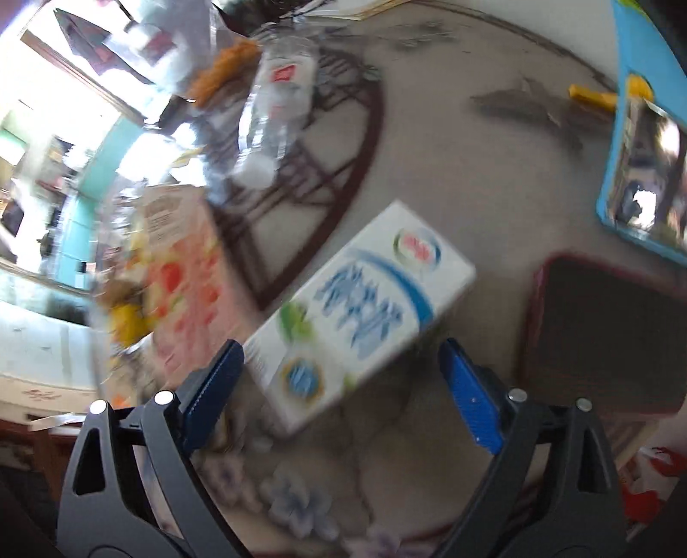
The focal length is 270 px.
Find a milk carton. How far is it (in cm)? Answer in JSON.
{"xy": [397, 276], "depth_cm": 10.9}
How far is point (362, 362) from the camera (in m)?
0.104
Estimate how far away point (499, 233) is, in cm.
13.1
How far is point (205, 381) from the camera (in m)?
0.080
